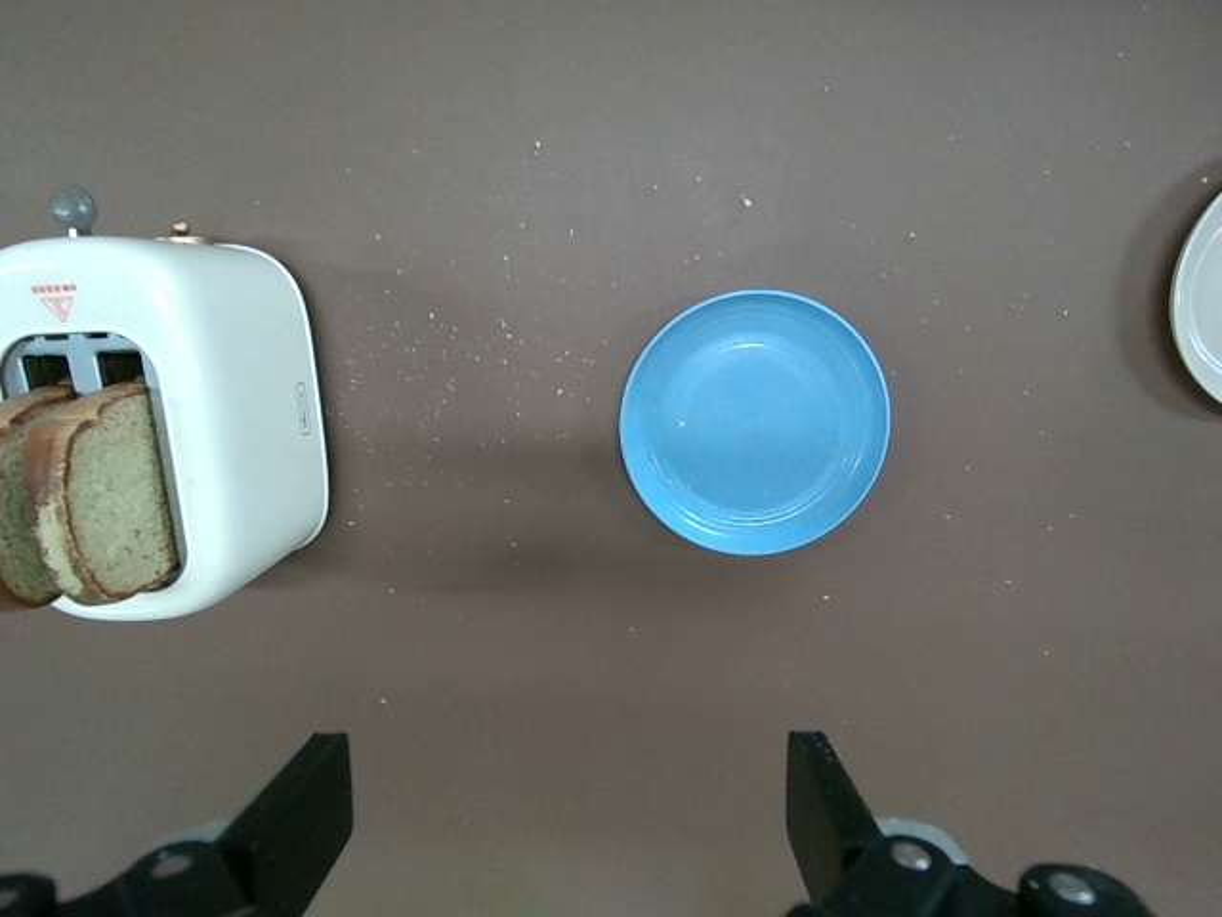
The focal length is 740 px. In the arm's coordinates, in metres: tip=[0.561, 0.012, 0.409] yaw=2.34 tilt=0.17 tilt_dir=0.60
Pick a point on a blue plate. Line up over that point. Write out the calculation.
Blue plate: at (757, 405)
Going straight down, the gripper lands at: (618, 412)
Gap right in the image ≈ 0.105 m
Gap up in the image ≈ 0.005 m
Image right, in the arm's axes = (cos(yaw), sin(yaw)) = (cos(2.34), sin(2.34)) = (-0.696, 0.718)
Image up, in the arm's axes = (-sin(yaw), cos(yaw)) = (-0.718, -0.696)
Move = gap right × image right + gap up × image up = 0.105 × (-0.696, 0.718) + 0.005 × (-0.718, -0.696) = (-0.077, 0.072) m
Goal = tip + move = (0.561, 0.012) + (-0.077, 0.072) = (0.484, 0.084) m
Length of the move = √((-0.077)² + 0.072²) = 0.105 m
Already lined up (within 0.02 m)? 0.105 ≥ 0.02, so no
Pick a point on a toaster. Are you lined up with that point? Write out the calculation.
Toaster: at (201, 316)
Going straight down, the gripper lands at: (618, 412)
Gap right in the image ≈ -0.230 m
Gap up in the image ≈ 0.085 m
Image right, in the arm's axes = (cos(yaw), sin(yaw)) = (cos(2.34), sin(2.34)) = (-0.696, 0.718)
Image up, in the arm's axes = (-sin(yaw), cos(yaw)) = (-0.718, -0.696)
Move = gap right × image right + gap up × image up = -0.230 × (-0.696, 0.718) + 0.085 × (-0.718, -0.696) = (0.099, -0.224) m
Goal = tip + move = (0.561, 0.012) + (0.099, -0.224) = (0.660, -0.212) m
Length of the move = √(0.099² + (-0.224)²) = 0.245 m
Lined up (within 0.02 m)? 0.245 ≥ 0.02, so no
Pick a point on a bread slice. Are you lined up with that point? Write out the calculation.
Bread slice: at (104, 526)
Going straight down, the gripper lands at: (618, 412)
Gap right in the image ≈ -0.256 m
Gap up in the image ≈ -0.015 m
Image right, in the arm's axes = (cos(yaw), sin(yaw)) = (cos(2.34), sin(2.34)) = (-0.696, 0.718)
Image up, in the arm's axes = (-sin(yaw), cos(yaw)) = (-0.718, -0.696)
Move = gap right × image right + gap up × image up = -0.256 × (-0.696, 0.718) + (-0.015) × (-0.718, -0.696) = (0.189, -0.173) m
Goal = tip + move = (0.561, 0.012) + (0.189, -0.173) = (0.750, -0.161) m
Length of the move = √(0.189² + (-0.173)²) = 0.256 m
Lined up (within 0.02 m)? 0.256 ≥ 0.02, so no
